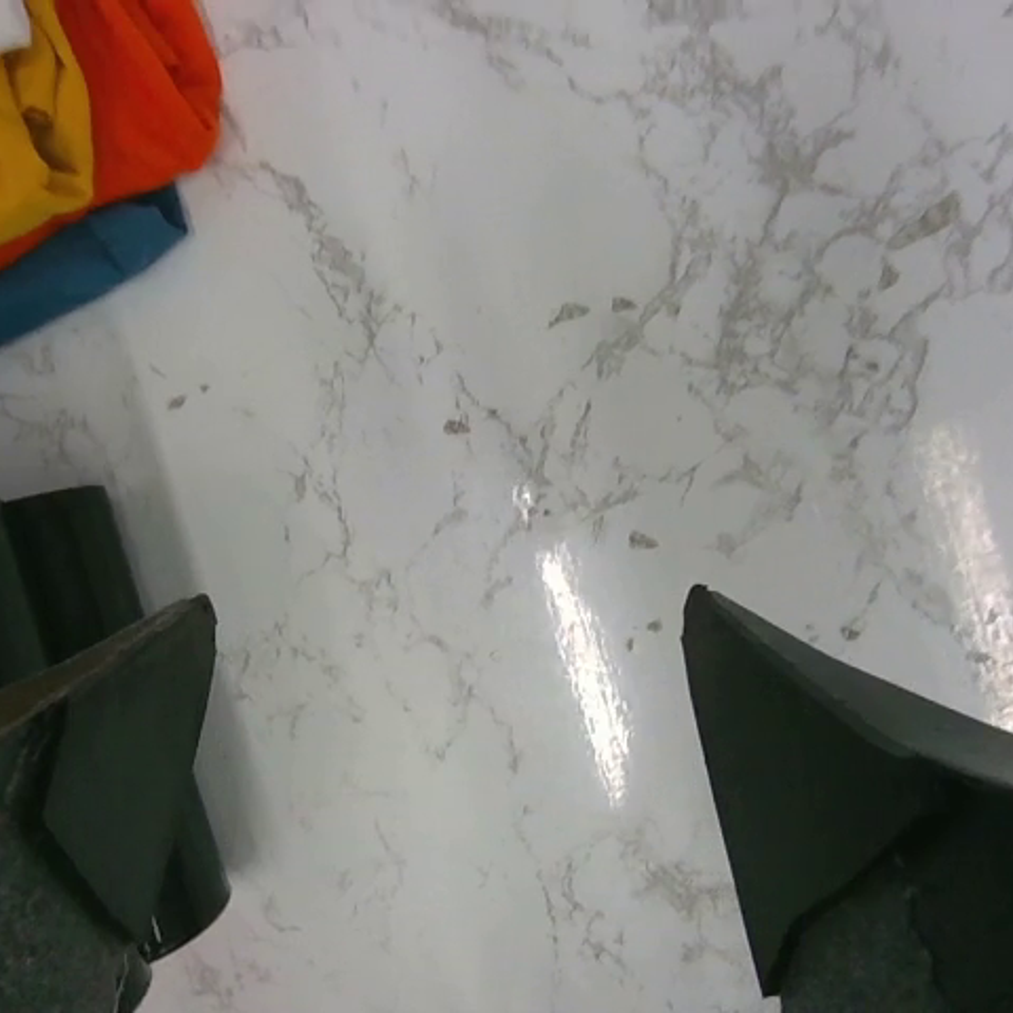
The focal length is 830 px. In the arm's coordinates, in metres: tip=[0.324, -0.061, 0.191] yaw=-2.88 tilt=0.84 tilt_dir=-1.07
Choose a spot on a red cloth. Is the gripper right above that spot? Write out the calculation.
Red cloth: pixel (144, 53)
Spot straight below the gripper: (571, 524)
Gap right in the image ~ -0.160 m
Gap up in the image ~ 0.183 m
Image right, in the arm's axes = (cos(yaw), sin(yaw)) = (cos(-2.88), sin(-2.88)) = (-0.966, -0.259)
Image up, in the arm's axes = (-sin(yaw), cos(yaw)) = (0.259, -0.966)
Move = gap right * image right + gap up * image up = -0.160 * (-0.966, -0.259) + 0.183 * (0.259, -0.966) = (0.202, -0.135) m
Target = tip + move = (0.324, -0.061) + (0.202, -0.135) = (0.526, -0.196) m
Distance to move = sqrt(0.202**2 + (-0.135)**2) = 0.243 m
Lined up (within 0.02 m)? 0.243 >= 0.02, so no
